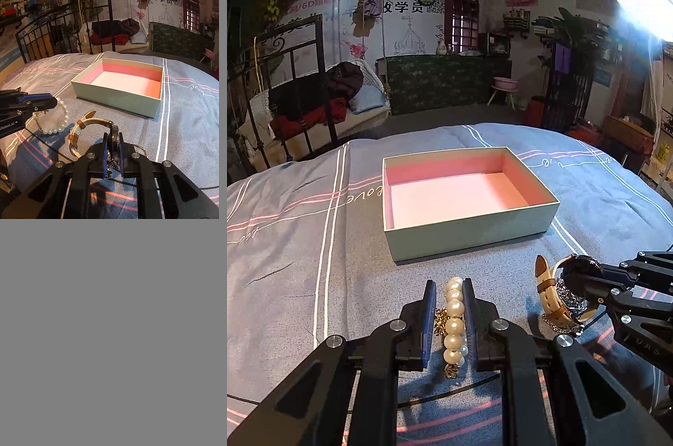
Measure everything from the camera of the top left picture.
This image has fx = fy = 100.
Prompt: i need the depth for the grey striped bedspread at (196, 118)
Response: 6.8 inches

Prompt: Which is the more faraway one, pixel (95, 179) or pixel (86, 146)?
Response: pixel (86, 146)

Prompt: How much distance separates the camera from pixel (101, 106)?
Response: 9.0 inches

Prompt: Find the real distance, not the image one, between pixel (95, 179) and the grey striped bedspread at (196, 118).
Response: 9.3 inches

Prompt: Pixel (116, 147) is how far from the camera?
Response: 4.0 inches

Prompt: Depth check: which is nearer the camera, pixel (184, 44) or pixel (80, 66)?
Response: pixel (80, 66)

